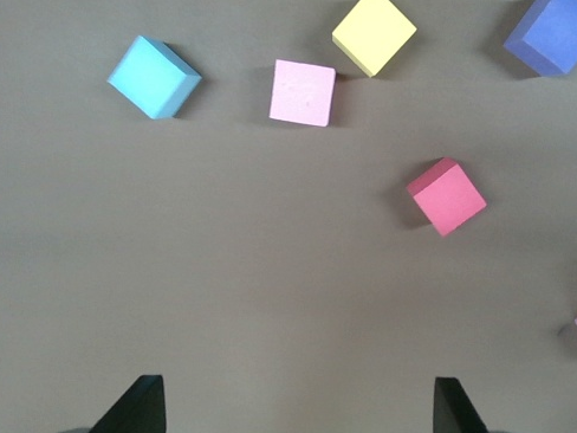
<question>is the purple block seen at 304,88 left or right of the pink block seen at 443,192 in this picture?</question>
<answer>left</answer>
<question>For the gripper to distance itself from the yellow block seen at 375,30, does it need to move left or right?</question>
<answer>left</answer>
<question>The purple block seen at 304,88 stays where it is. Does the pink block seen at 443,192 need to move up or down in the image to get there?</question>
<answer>up</answer>
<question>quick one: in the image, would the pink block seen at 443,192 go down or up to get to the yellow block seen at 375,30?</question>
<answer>up</answer>
